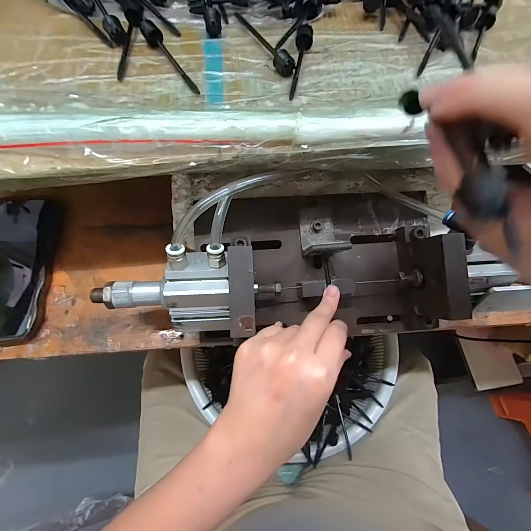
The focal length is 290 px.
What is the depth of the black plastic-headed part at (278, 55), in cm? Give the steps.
Endpoints: (238, 12), (288, 77)
Actual size: about 7.3 cm
Apparent size = sqrt((288 - 238)^2 + (77 - 12)^2) = 82 px
Distance = focal length * actual size / apparent size = 290 * 7.3 / 82 = 25.8 cm
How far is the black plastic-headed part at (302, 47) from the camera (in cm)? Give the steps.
Endpoints: (301, 24), (293, 99)
Actual size: about 6.6 cm
Apparent size = sqrt((301 - 293)^2 + (99 - 24)^2) = 75 px
Distance = focal length * actual size / apparent size = 290 * 6.6 / 75 = 25.5 cm
